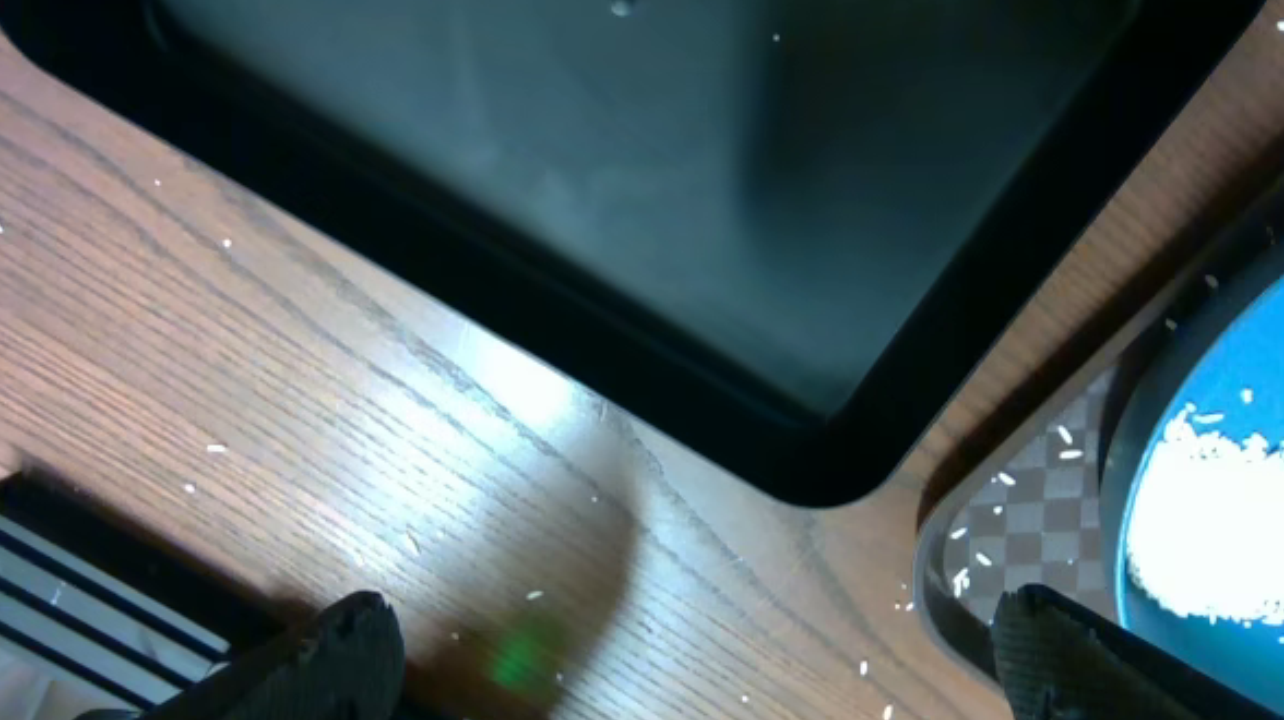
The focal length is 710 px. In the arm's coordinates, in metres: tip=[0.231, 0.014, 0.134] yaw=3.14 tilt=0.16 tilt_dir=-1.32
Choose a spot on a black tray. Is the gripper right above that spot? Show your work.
Black tray: pixel (745, 188)
Going straight down, the gripper lands at: (706, 350)
Error right in the picture: about 0.011 m
Error up in the picture: about 0.052 m
Picture right, in the arm's axes = (cos(yaw), sin(yaw)) = (cos(3.14), sin(3.14)) = (-1.000, 0.002)
Picture up, in the arm's axes = (-sin(yaw), cos(yaw)) = (-0.002, -1.000)
Move = error right * picture right + error up * picture up = 0.011 * (-1.000, 0.002) + 0.052 * (-0.002, -1.000) = (-0.011, -0.052) m
Goal = tip + move = (0.231, 0.014) + (-0.011, -0.052) = (0.220, -0.038) m
Distance to move = sqrt((-0.011)^2 + (-0.052)^2) = 0.053 m
Lined up (within 0.02 m)? 0.053 >= 0.02, so no
